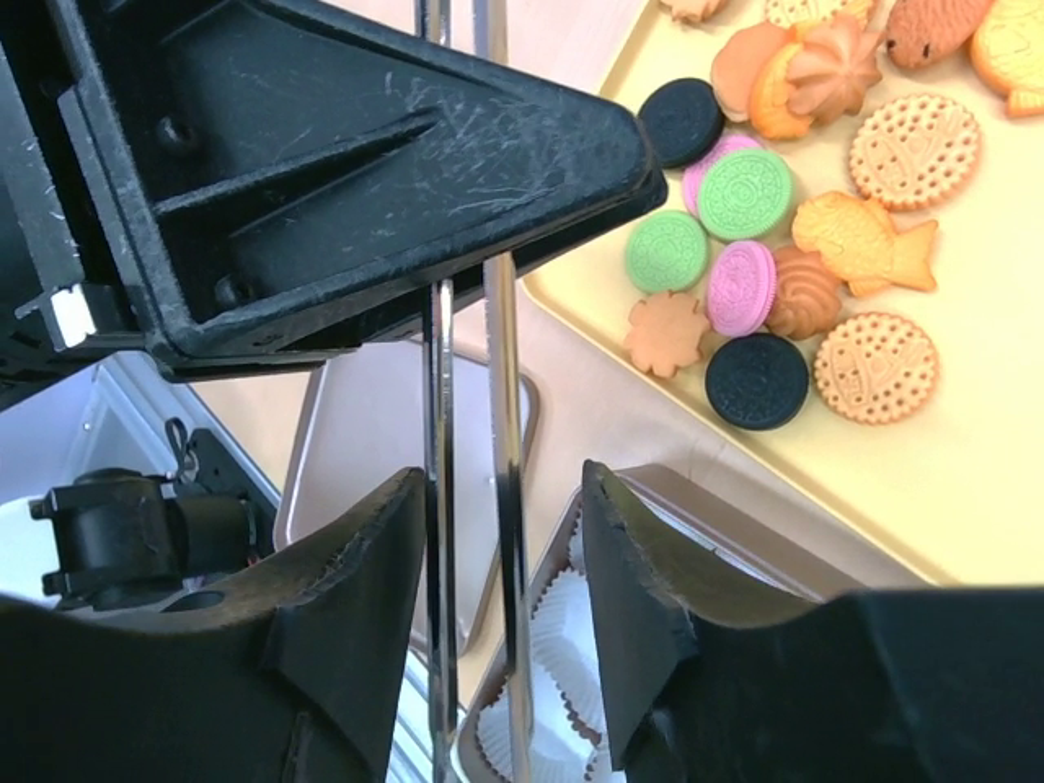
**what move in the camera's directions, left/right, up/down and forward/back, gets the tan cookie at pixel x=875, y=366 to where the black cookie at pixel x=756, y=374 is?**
4.3 cm to the left; 0.3 cm down; 2.4 cm forward.

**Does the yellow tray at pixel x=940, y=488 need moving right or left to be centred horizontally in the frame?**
Left.

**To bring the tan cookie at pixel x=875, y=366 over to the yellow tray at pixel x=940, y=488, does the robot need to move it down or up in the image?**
Down.

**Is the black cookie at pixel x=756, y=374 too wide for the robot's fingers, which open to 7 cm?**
Nope.

